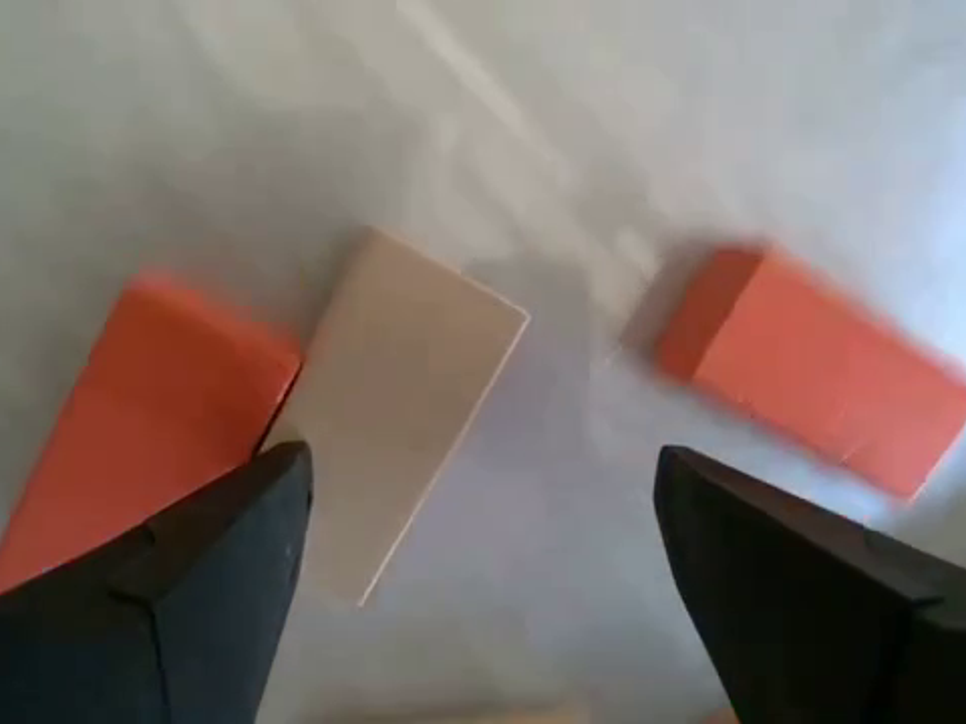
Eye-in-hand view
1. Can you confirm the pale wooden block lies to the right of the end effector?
no
